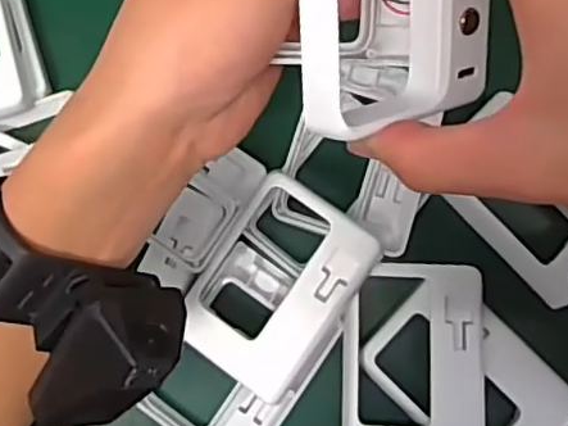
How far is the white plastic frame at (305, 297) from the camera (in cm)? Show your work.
Edge pixels: (331, 205), (217, 367)
Physical size ≈ 9.3 cm
Apparent size = √((331 − 217)² + (367 − 205)²) = 198 px
Focal length ≈ 750 px
Depth = focal length × physical size ÷ apparent size = 750 × 9.3 ÷ 198 = 35.2 cm
